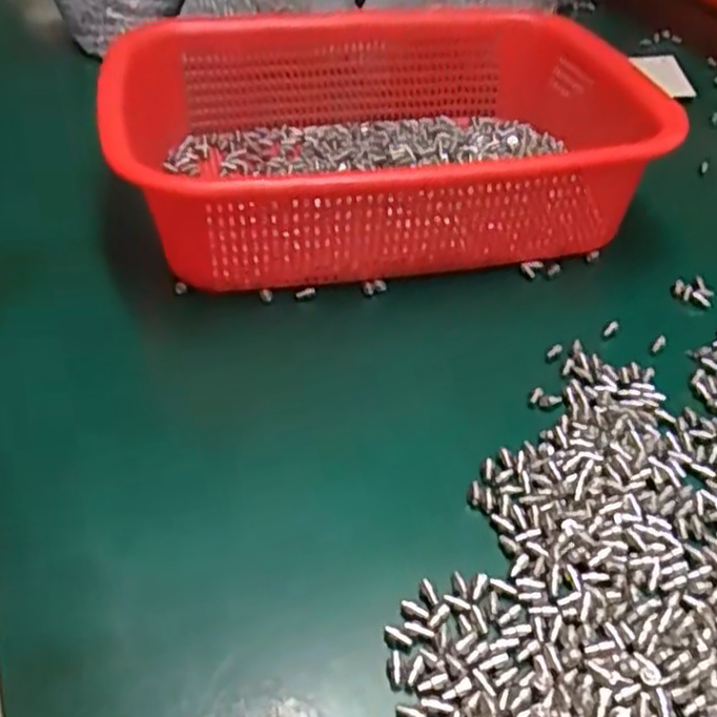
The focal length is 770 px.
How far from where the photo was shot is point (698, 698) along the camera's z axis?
0.232 metres

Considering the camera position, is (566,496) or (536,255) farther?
(536,255)

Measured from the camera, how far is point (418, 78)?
0.509 m

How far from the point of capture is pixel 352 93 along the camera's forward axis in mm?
512

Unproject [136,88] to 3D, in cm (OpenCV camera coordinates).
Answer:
(-12.8, -15.5, 45.0)

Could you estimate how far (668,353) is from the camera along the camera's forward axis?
358mm

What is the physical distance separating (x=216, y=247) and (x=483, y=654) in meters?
0.215

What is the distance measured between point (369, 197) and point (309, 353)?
0.084 m

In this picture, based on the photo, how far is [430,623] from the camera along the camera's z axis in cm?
25.1

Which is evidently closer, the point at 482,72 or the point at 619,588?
the point at 619,588

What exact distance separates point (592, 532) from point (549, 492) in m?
0.023

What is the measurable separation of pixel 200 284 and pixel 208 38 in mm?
186

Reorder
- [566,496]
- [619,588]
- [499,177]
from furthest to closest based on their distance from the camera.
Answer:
[499,177] → [566,496] → [619,588]

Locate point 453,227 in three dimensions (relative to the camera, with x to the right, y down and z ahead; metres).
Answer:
(0.047, -0.064, 0.378)

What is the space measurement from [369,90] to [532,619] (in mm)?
371

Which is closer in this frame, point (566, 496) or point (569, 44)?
point (566, 496)

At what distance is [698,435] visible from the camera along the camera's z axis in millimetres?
317

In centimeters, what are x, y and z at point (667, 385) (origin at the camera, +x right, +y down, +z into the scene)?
(13.8, 1.2, 34.1)

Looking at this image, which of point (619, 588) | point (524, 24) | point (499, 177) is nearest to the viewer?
point (619, 588)

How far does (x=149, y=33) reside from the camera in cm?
45.9

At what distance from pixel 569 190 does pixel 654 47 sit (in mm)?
363

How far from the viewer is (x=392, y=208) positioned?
0.358m

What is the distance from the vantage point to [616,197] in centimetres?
39.4
